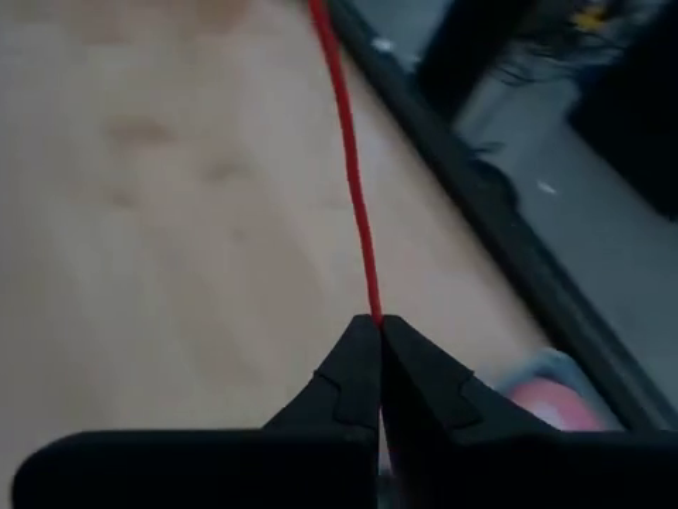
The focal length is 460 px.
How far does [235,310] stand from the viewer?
25.6 centimetres

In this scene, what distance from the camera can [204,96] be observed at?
1.085 ft

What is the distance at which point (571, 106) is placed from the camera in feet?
6.162

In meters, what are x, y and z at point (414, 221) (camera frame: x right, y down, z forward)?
(0.054, -0.024, 0.330)

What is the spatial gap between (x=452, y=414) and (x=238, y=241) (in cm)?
23.3

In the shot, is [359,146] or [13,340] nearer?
[13,340]

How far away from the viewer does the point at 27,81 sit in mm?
292

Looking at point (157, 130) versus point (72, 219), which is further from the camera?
point (157, 130)

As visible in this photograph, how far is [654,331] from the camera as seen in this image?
145.2 cm

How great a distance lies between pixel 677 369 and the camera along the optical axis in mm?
1401

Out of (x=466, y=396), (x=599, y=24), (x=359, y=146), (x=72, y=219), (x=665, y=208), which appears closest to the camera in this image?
(x=466, y=396)

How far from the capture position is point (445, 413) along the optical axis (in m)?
0.061

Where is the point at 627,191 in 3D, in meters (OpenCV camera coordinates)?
(1.136, -0.247, 1.805)

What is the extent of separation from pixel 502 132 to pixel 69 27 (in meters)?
1.676

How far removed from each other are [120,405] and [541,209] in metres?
1.615

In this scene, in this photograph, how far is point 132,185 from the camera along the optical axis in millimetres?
276

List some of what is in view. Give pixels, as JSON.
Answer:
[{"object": "thin red cord", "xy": [349, 168]}]

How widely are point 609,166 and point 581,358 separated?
6.092ft
